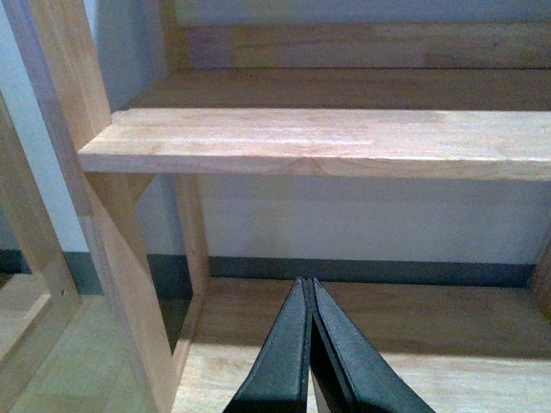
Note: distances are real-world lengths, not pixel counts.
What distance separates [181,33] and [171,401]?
51.6cm

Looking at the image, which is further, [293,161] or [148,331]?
[148,331]

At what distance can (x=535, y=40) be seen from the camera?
0.484m

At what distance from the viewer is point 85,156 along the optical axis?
288mm

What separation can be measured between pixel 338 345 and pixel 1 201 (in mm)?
676

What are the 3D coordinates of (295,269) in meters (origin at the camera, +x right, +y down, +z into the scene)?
(0.038, 0.122, 0.746)

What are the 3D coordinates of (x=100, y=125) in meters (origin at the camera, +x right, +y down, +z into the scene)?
(-0.147, -0.068, 0.318)

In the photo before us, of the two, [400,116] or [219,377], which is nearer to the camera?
[400,116]

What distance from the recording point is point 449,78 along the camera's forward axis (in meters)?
0.463

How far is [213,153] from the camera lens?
0.285 m

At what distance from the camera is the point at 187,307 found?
2.403 feet

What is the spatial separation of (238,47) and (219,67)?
3.8cm

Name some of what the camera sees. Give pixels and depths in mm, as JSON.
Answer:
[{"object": "bare shelf", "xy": [330, 141], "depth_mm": 301}]

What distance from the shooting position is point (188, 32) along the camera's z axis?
505mm

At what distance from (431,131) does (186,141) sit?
0.203 metres

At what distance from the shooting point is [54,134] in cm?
28.1

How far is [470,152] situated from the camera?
0.283 m

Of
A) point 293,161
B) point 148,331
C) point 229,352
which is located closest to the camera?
point 293,161
